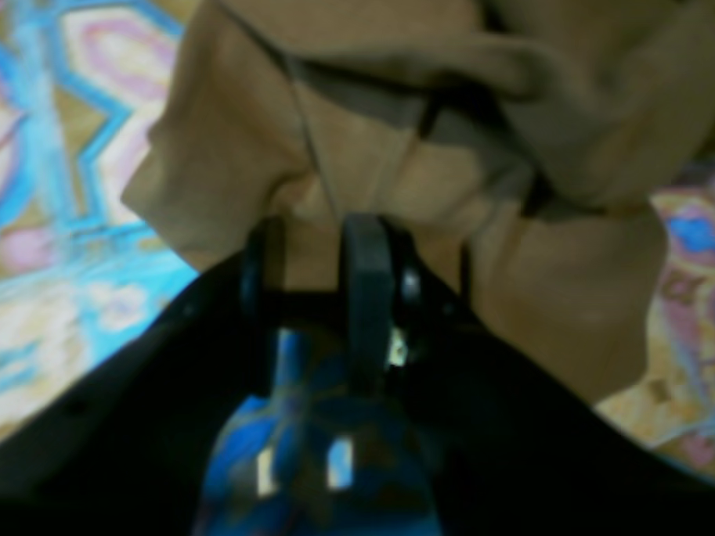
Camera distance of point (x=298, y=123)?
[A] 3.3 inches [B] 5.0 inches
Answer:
B
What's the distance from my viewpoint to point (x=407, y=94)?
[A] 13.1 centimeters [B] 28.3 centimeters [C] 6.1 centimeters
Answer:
A
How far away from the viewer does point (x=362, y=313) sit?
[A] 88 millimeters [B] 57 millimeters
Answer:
A
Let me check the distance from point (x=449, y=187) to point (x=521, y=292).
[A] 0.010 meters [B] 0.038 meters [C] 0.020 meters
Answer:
B
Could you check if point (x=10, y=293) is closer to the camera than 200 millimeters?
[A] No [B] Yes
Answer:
B
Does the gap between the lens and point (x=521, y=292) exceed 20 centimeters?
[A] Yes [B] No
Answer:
B
